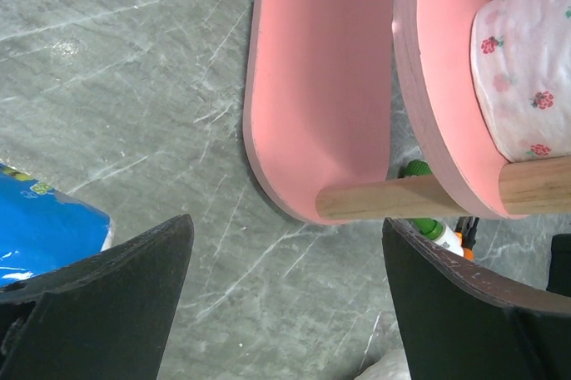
> gripper to the blue-wrapped roll @ (23, 229): go left or go right?
I'd say left.
